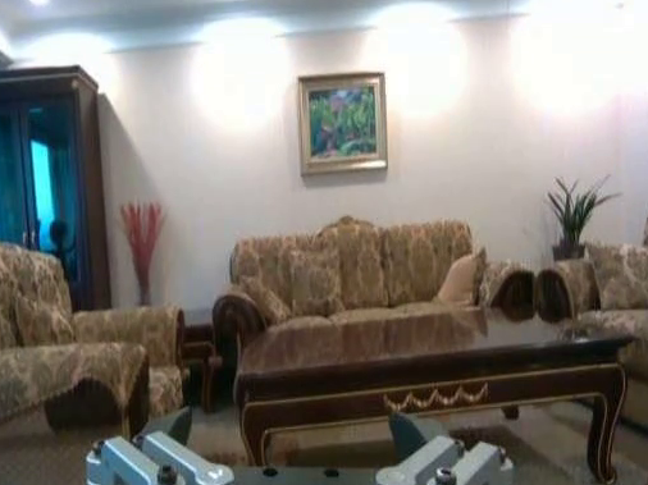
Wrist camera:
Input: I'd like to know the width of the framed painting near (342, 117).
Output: 76.8cm
